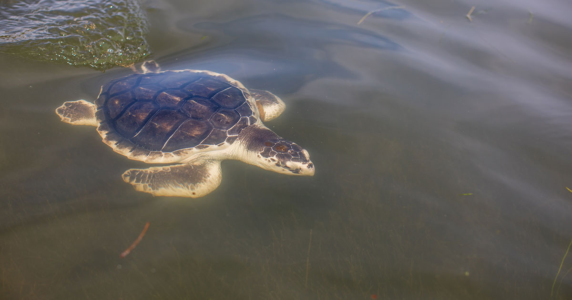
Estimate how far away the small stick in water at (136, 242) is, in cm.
227.3
